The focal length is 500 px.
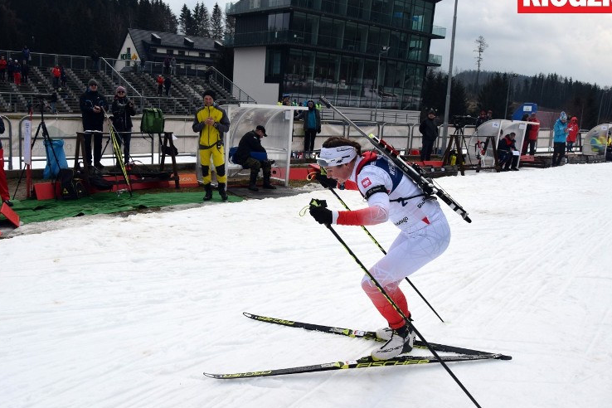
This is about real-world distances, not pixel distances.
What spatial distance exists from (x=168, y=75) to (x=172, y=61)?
6.94 feet

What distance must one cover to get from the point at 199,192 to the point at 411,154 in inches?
449

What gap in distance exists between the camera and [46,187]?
9377 millimetres

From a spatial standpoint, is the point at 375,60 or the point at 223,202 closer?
the point at 223,202

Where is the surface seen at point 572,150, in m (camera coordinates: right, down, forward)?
(15.00, -3.02, 28.64)

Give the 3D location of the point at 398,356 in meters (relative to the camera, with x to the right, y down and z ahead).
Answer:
(0.79, 1.31, 4.33)

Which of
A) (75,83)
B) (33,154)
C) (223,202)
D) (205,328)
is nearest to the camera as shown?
(205,328)

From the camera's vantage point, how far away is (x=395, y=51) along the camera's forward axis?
5164 cm

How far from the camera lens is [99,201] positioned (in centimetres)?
936

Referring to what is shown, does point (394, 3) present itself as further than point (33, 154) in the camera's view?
Yes

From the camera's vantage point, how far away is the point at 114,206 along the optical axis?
9.13 meters

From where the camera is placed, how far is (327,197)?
11.5m

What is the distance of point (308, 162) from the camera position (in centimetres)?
1624

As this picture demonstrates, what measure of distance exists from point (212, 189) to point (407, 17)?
4791 centimetres

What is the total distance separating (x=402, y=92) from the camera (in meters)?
52.5

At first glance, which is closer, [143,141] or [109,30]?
[143,141]

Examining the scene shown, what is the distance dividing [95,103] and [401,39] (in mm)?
46584

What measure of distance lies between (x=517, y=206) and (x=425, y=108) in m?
57.0

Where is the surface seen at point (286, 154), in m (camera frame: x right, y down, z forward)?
(-0.50, -1.26, 12.66)

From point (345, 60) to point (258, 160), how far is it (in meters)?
39.1

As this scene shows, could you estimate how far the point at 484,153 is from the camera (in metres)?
18.1

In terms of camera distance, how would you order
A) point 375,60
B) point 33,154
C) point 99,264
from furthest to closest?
point 375,60 → point 33,154 → point 99,264

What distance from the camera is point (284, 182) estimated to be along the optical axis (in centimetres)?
1274
